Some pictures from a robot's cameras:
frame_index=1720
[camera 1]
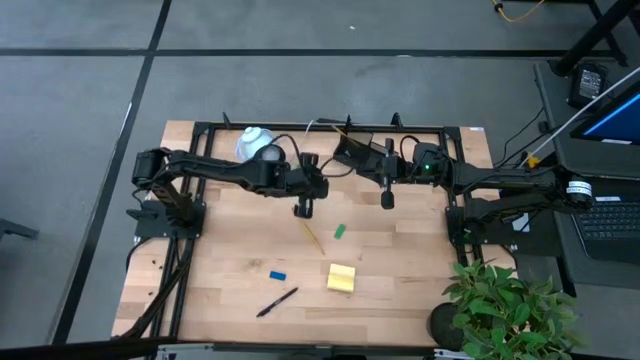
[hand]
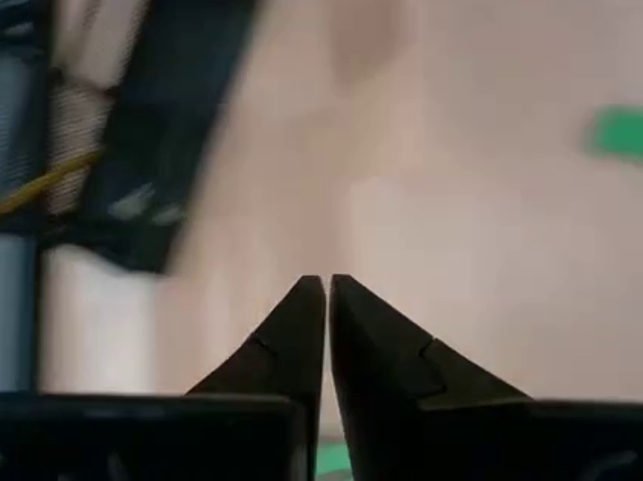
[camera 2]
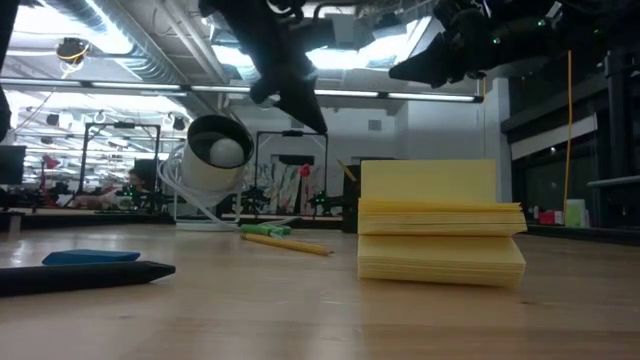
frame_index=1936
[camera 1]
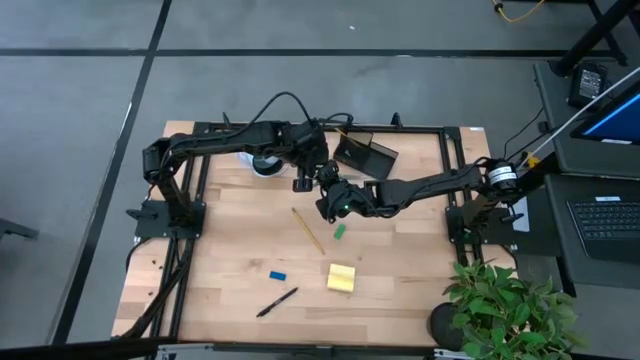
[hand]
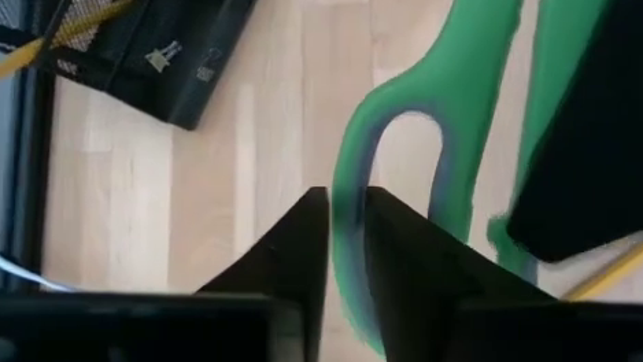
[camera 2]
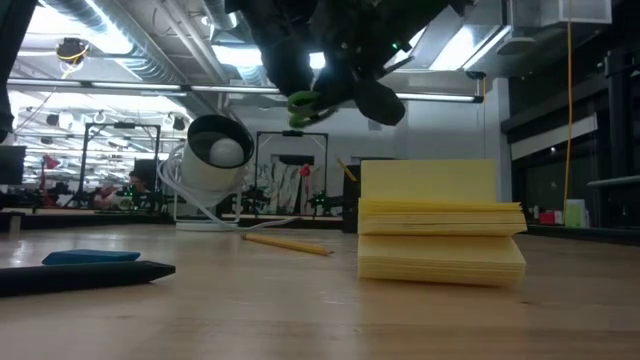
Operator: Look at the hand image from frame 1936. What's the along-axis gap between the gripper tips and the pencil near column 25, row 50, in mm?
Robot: 125 millimetres
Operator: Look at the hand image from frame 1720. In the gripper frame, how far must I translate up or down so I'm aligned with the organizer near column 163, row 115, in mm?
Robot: up by 8 millimetres
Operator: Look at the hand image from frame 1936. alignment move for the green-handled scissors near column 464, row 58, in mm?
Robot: right by 21 millimetres, up by 39 millimetres
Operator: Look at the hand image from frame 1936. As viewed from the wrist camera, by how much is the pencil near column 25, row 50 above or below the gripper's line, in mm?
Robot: up by 17 millimetres
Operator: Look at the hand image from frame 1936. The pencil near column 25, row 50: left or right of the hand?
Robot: left
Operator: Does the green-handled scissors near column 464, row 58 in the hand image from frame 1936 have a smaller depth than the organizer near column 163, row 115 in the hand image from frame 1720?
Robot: yes
